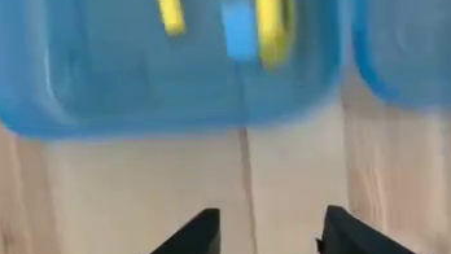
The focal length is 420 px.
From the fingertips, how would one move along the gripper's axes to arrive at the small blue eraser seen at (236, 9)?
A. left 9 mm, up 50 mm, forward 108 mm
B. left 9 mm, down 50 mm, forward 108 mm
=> A
